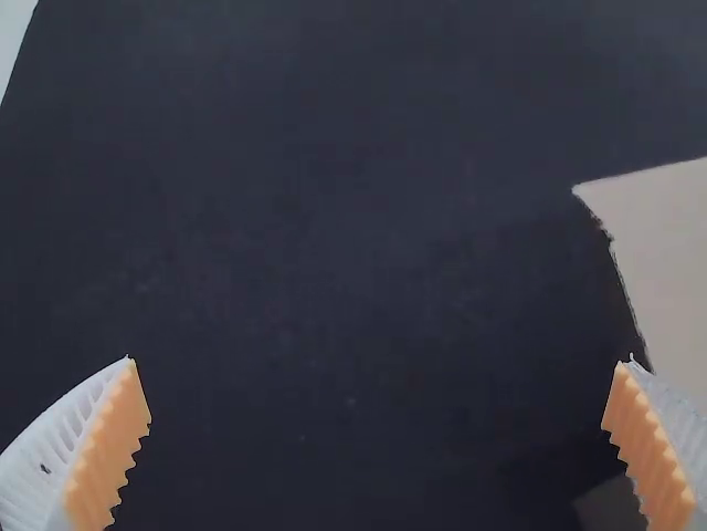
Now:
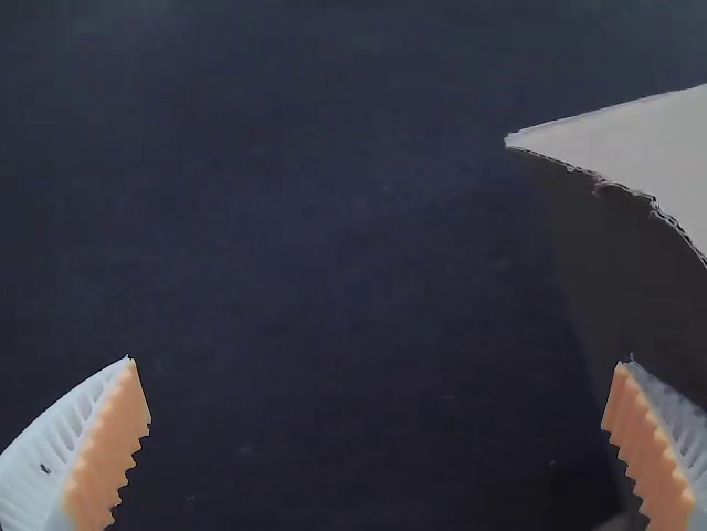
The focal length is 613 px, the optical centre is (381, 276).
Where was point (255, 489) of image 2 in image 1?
[354, 435]
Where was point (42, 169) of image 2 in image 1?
[165, 162]
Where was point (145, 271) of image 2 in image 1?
[267, 258]
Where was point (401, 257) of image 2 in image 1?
[476, 266]
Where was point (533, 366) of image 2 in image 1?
[571, 357]
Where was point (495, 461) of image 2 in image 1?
[538, 426]
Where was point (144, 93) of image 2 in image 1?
[260, 108]
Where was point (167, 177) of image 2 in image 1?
[285, 183]
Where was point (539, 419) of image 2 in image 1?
[573, 397]
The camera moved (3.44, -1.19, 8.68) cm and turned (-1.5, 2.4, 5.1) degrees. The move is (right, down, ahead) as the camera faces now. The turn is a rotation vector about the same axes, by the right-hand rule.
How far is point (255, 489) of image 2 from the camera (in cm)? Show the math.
Same point in image 1: (354, 435)
Lens distortion: too large to triangulate
Depth by eye ≈ 25.2 cm
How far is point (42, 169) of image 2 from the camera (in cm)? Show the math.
Same point in image 1: (165, 162)
Lens distortion: too large to triangulate
Depth by eye ≈ 34.5 cm
